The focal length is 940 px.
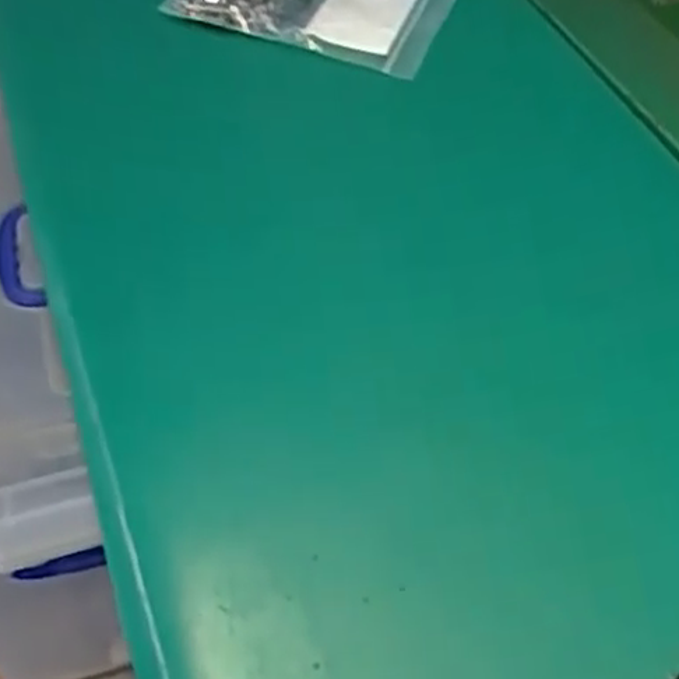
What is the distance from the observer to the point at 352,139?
0.554 metres

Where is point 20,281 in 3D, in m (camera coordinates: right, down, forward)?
(-0.311, -0.057, 0.923)

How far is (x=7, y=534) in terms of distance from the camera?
74.1cm

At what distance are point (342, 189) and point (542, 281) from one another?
15.6 centimetres

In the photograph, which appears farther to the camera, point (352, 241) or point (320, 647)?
point (320, 647)

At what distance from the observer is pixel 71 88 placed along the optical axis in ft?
2.069

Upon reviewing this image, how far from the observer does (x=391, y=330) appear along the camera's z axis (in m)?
0.702

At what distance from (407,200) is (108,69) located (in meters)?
0.211

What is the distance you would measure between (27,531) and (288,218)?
324 millimetres

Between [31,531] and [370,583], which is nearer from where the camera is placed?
[31,531]

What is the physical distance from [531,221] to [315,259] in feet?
0.509

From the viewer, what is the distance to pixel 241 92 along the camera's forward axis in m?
0.567

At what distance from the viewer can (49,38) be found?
632 mm

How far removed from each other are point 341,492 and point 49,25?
44.6 centimetres

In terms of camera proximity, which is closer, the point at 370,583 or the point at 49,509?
the point at 49,509

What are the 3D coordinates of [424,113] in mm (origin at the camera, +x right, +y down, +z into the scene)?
(47, -126, 519)

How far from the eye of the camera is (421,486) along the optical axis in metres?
0.802

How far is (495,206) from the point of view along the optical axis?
0.590 meters

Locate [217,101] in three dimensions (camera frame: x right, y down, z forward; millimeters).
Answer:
(-76, -149, 585)

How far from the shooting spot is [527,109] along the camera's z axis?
530 millimetres

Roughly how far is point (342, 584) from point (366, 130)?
500 millimetres

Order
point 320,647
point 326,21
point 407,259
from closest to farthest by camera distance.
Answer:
point 326,21, point 407,259, point 320,647

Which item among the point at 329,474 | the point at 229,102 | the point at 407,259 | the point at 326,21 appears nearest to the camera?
the point at 326,21
